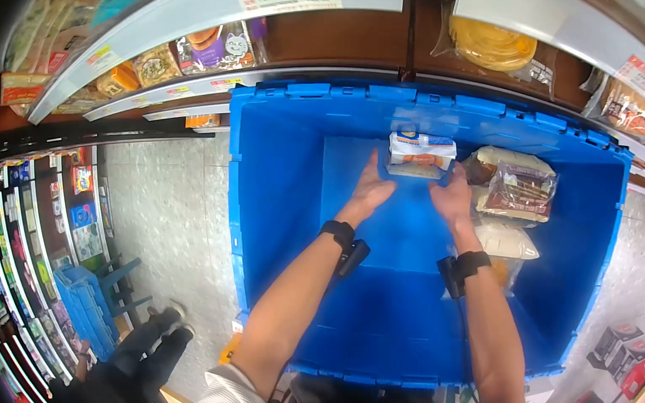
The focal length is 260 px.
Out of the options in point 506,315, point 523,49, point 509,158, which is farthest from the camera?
point 509,158

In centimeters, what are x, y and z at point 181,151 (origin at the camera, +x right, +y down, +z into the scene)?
(-81.6, -28.2, 130.0)

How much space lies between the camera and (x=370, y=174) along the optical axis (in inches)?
16.96

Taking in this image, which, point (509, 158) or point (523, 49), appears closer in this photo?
point (523, 49)

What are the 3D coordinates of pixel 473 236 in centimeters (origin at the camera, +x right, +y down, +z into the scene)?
(22.0, 5.1, 33.0)

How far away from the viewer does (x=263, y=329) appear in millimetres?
264

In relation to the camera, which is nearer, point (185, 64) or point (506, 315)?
point (506, 315)

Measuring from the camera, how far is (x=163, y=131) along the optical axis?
1002 mm

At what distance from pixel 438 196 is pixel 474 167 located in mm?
151

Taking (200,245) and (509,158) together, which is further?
(200,245)

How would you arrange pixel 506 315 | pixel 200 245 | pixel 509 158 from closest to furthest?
pixel 506 315 → pixel 509 158 → pixel 200 245

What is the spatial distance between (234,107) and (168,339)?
2303mm

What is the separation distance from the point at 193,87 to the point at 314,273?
14.40 inches

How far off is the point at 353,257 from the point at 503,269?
0.36 m

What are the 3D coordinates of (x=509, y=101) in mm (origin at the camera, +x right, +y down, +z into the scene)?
(213, -122, 228)

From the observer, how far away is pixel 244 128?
31.7 cm

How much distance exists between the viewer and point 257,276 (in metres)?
0.39

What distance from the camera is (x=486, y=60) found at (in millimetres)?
233

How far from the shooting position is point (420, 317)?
0.46 meters

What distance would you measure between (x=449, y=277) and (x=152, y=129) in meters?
1.23

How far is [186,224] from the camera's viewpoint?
1.38 meters

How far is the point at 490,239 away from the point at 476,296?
0.20 m

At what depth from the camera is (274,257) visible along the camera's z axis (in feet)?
1.42
